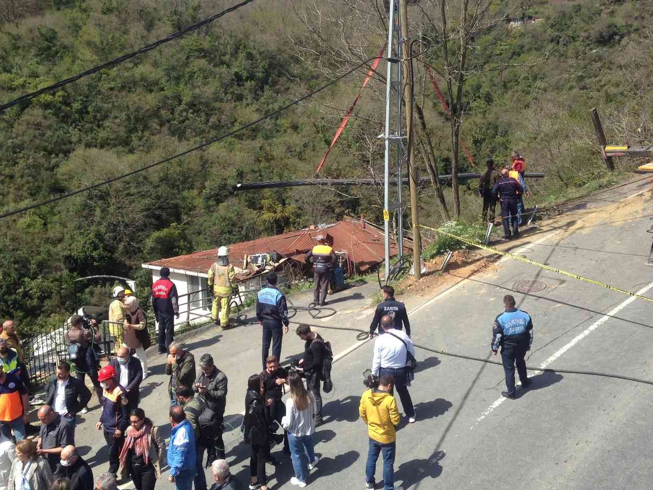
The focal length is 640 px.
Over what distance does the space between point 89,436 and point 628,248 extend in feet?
37.4

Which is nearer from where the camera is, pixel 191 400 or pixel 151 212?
pixel 191 400

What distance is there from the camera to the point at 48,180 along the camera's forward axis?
123 feet

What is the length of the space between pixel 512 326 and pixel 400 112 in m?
6.06

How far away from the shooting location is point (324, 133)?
46877mm

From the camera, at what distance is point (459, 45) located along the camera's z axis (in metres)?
17.7

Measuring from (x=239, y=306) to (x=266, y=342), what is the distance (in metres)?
4.43

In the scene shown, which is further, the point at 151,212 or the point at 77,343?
the point at 151,212

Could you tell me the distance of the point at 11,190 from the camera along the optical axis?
118 feet

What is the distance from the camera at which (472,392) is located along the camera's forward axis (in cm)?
901

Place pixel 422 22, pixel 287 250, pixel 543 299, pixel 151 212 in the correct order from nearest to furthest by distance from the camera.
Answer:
pixel 543 299 < pixel 422 22 < pixel 287 250 < pixel 151 212

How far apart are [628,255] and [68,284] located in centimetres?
2495

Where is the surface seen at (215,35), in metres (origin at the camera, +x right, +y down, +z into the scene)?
(-9.27, -17.56, 53.86)

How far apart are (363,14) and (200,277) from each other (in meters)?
11.2

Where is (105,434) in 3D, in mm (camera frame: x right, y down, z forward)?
(-2771, 2370, 8208)

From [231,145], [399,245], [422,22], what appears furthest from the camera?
[231,145]

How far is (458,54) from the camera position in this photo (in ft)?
56.1

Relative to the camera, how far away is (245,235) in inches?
1449

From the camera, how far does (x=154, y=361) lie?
485 inches

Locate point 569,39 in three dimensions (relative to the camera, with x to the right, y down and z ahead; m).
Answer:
(20.51, -17.35, 53.18)

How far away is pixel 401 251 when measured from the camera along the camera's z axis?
14567 millimetres

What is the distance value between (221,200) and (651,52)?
2453 cm

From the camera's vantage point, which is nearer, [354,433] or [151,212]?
[354,433]
